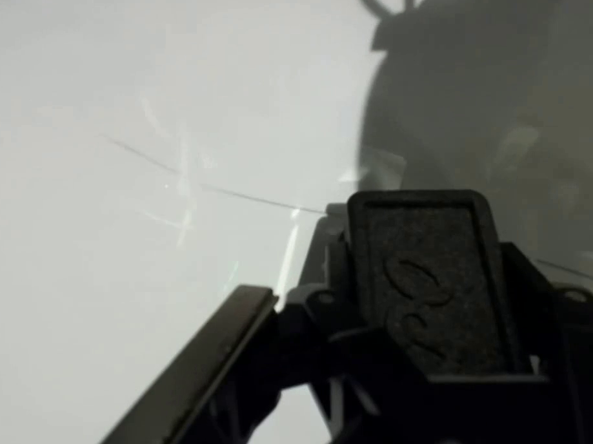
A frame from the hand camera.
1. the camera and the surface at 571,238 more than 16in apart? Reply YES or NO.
NO
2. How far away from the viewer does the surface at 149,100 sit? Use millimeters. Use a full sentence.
Measured from the camera, the surface at 149,100 is 227mm away.
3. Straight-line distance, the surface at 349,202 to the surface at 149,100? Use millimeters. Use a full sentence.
Going straight from the surface at 349,202 to the surface at 149,100 covers 120mm.
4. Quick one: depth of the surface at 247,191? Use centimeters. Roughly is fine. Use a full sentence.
Measured from the camera, the surface at 247,191 is 20cm away.
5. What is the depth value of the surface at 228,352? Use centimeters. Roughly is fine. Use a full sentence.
Along the camera's viewing axis, the surface at 228,352 is 10cm out.
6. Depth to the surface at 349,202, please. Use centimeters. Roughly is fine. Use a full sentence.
From where the picture was taken, the surface at 349,202 is about 16cm away.
